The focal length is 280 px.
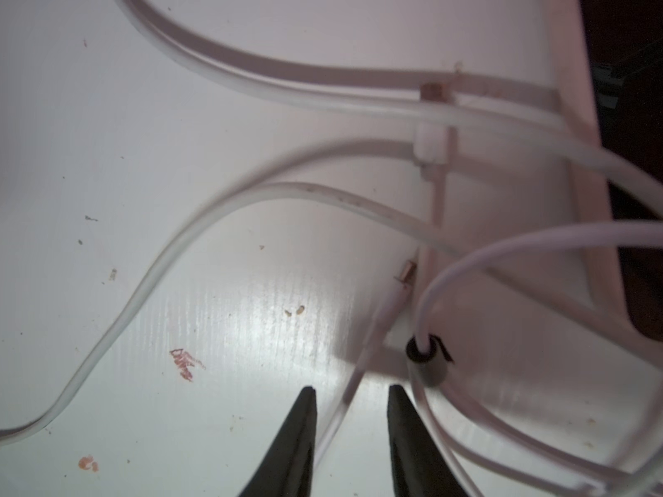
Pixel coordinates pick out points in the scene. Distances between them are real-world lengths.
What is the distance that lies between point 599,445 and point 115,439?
0.715 feet

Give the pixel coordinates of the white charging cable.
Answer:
[340,411]

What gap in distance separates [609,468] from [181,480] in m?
0.187

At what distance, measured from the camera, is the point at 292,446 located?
0.070 metres

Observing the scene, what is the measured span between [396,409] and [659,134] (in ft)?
0.345

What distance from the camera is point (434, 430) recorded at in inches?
4.33

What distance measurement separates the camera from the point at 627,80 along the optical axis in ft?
0.238

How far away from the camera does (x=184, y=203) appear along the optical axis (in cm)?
11.9

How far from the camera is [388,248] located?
0.102m

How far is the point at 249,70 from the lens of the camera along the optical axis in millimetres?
102

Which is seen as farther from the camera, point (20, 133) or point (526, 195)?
point (20, 133)

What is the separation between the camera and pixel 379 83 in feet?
0.303

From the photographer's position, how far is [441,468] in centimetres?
6.1

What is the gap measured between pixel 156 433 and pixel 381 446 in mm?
111

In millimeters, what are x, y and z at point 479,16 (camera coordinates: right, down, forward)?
(46, -67, 82)

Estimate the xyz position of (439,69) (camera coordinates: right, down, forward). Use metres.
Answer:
(0.035, -0.054, 0.087)

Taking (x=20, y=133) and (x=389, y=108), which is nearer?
(x=389, y=108)

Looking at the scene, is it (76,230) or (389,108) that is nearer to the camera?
(389,108)
